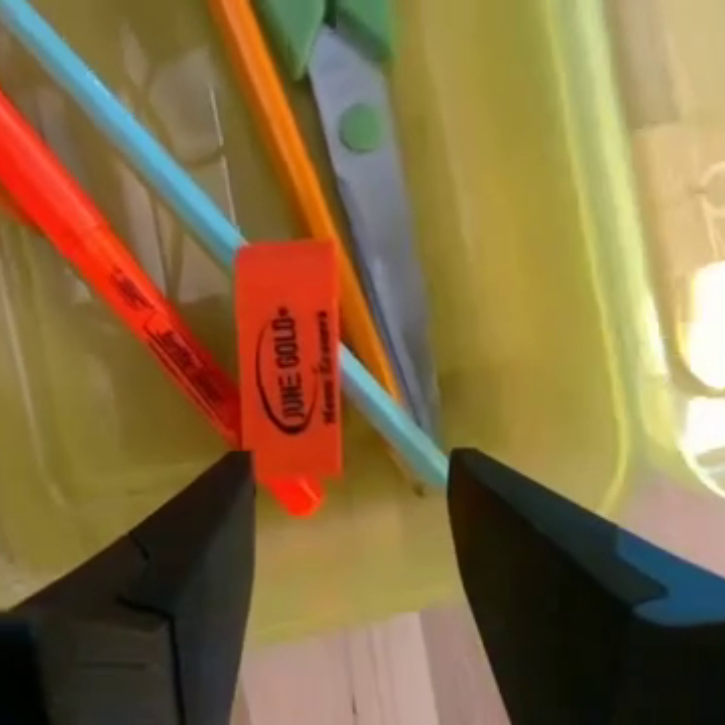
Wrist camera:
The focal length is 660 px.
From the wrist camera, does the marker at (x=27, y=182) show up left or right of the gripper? Left.
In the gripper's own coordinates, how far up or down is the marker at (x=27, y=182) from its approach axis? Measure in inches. 1.8 in up.
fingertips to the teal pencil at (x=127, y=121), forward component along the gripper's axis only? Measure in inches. About 1.9 in.
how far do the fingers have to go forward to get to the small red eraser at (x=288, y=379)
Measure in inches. About 0.5 in.
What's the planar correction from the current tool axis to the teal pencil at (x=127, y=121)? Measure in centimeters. 4.7 cm to the left and 5.6 cm up.
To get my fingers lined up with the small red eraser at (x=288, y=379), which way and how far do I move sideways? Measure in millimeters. 13 mm to the left.
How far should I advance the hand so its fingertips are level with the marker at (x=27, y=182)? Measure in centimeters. About 3.6 cm.
